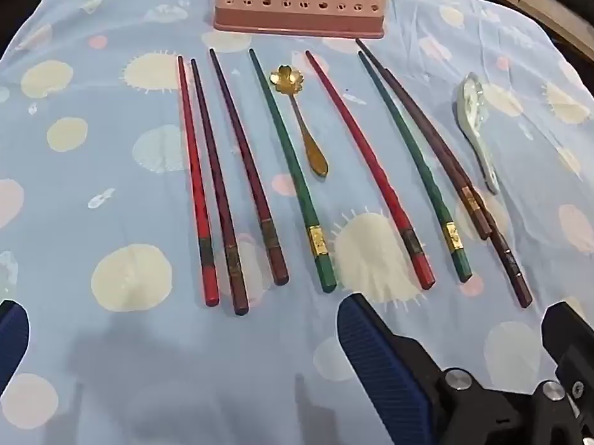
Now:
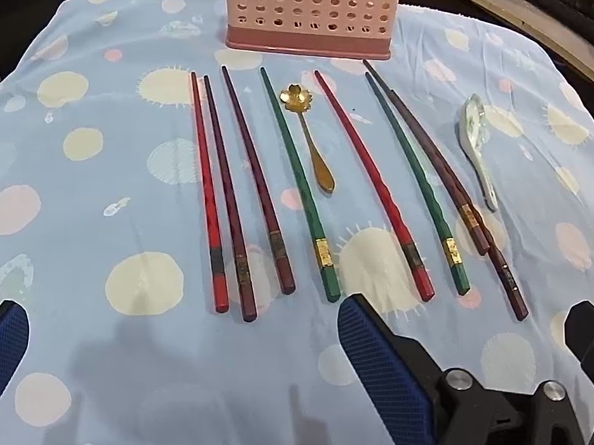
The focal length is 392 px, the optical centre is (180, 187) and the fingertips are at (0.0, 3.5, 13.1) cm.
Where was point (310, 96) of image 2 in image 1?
[301, 77]
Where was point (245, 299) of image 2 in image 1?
[236, 291]
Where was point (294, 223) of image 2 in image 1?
[286, 209]
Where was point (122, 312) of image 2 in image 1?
[110, 308]
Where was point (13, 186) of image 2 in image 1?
out of view
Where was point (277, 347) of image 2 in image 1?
[271, 341]
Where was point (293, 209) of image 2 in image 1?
[285, 195]
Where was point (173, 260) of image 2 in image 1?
[161, 253]
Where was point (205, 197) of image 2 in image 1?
[193, 185]
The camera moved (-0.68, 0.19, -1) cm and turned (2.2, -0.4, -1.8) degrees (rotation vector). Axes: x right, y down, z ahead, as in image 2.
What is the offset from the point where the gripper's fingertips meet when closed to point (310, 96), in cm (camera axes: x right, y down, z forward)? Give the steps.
Match in image 1: (301, 77)
Lens distortion: small
With the camera's turn undone = (301, 77) rotated by (-2.2, 0.4, 1.8) degrees = (306, 97)
Parallax in x = 306 - 310 = -4 px, too small to triangulate
Depth by eye: about 32.2 cm
Right of the camera: about 11.4 cm
Down from the camera: about -7.9 cm
From the fingertips = (right, down, depth) - fingertips = (11.4, -7.9, 32.2) - (0.0, 3.5, 13.1) = (11.4, -11.4, 19.1) cm
If I closed now, would that point be between the fingertips? no
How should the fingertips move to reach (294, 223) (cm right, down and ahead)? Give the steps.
Match in image 1: (286, 209)
Lens distortion: small
With the camera's turn undone = (286, 209) rotated by (-2.2, 0.4, 1.8) degrees = (288, 228)
Parallax in x = 288 - 294 = -6 px, too small to triangulate
Depth by eye: about 24.3 cm
Right of the camera: about 7.3 cm
Down from the camera: about 2.3 cm
From the fingertips = (right, down, depth) - fingertips = (7.3, 2.3, 24.3) - (0.0, 3.5, 13.1) = (7.3, -1.2, 11.2) cm
If I closed now, would that point be between the fingertips? no
